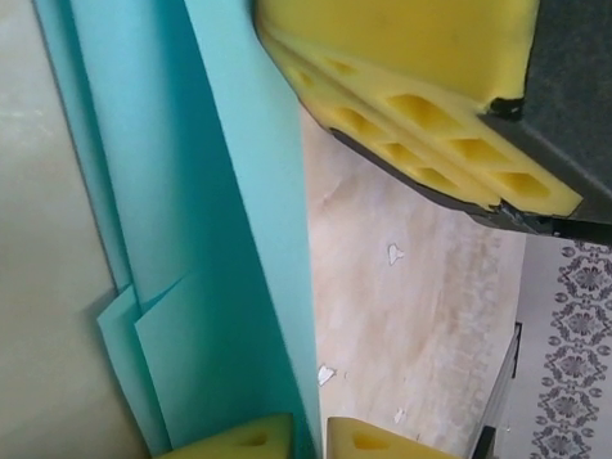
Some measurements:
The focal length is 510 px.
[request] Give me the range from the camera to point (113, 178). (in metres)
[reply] Depth: 0.062 metres.
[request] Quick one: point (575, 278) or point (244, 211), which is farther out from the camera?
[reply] Point (575, 278).
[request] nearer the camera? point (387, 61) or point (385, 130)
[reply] The nearer one is point (387, 61).
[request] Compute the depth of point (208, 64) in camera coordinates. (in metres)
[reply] Somewhere near 0.066 metres.
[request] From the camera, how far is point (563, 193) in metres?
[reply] 0.079 metres, roughly.
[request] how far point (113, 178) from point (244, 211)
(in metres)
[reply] roughly 0.019 metres
